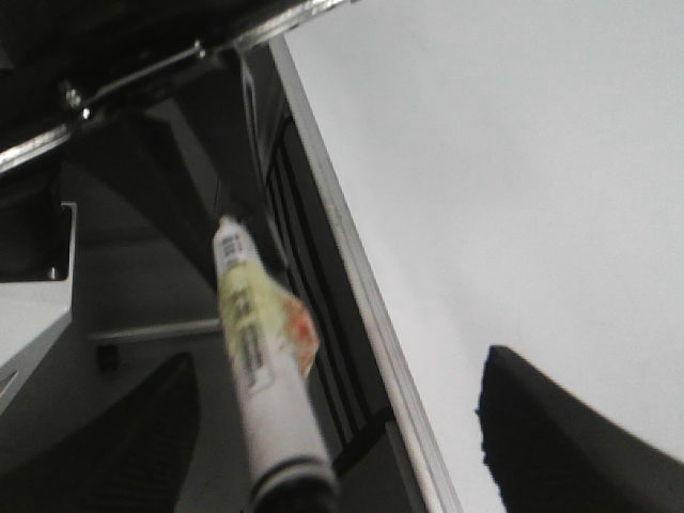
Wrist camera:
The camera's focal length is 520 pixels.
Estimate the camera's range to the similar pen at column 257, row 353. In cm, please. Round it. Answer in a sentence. Measured from the camera, the similar pen at column 257, row 353 is 11 centimetres away.
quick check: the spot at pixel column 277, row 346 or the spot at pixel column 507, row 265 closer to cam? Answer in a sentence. Looking at the spot at pixel column 277, row 346 and the spot at pixel column 507, row 265, the camera sits closer to the spot at pixel column 277, row 346.
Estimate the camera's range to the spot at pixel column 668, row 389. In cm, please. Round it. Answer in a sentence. The spot at pixel column 668, row 389 has a depth from the camera of 30 centimetres.
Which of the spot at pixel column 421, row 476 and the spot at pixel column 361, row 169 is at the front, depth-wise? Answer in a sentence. Comparing the spot at pixel column 421, row 476 and the spot at pixel column 361, row 169, the smaller distance from the camera belongs to the spot at pixel column 421, row 476.
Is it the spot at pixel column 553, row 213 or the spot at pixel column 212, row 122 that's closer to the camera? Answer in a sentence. Comparing the spot at pixel column 553, row 213 with the spot at pixel column 212, row 122, the nearer to the camera is the spot at pixel column 212, row 122.
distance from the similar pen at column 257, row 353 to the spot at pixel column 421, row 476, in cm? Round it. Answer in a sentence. The similar pen at column 257, row 353 and the spot at pixel column 421, row 476 are 25 centimetres apart.
